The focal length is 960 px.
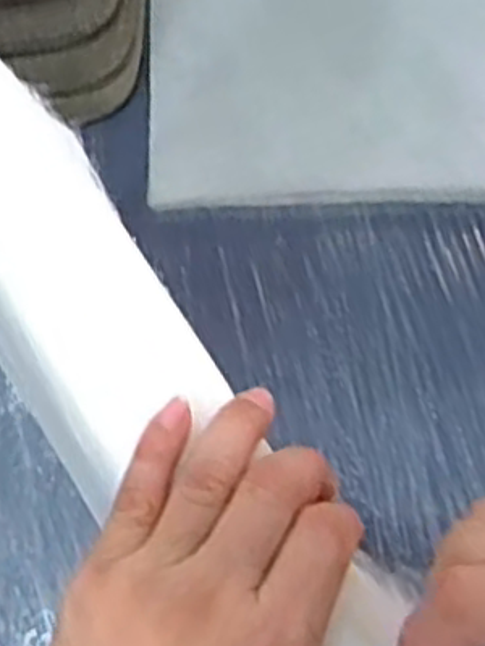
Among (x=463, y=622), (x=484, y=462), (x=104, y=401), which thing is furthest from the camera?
(x=484, y=462)

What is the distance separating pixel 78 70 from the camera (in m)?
0.83

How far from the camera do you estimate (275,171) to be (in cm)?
90.9

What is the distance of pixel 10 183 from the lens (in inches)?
16.38

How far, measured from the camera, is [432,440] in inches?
33.43

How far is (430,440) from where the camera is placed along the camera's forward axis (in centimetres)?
84.9

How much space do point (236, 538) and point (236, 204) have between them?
0.59m

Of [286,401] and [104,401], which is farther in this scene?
[286,401]

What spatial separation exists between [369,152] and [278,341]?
20.6 centimetres

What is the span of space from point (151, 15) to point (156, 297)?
2.052ft

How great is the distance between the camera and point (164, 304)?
1.335 feet

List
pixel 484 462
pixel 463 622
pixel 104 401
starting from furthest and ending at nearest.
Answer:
1. pixel 484 462
2. pixel 104 401
3. pixel 463 622

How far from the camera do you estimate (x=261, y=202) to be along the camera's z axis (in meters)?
0.91

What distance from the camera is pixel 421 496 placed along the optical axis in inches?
32.85

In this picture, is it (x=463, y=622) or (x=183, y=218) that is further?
(x=183, y=218)

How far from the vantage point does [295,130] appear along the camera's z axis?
3.020 ft

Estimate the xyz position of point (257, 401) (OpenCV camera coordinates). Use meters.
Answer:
(0.006, 0.030, 0.393)

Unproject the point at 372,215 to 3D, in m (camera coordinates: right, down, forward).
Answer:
(0.123, -0.103, 0.913)

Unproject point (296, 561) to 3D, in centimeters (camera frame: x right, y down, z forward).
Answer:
(1.8, 8.1, 34.8)

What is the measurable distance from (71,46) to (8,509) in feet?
1.31

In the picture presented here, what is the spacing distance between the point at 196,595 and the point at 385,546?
523 mm

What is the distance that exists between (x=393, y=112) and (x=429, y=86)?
4.6 cm
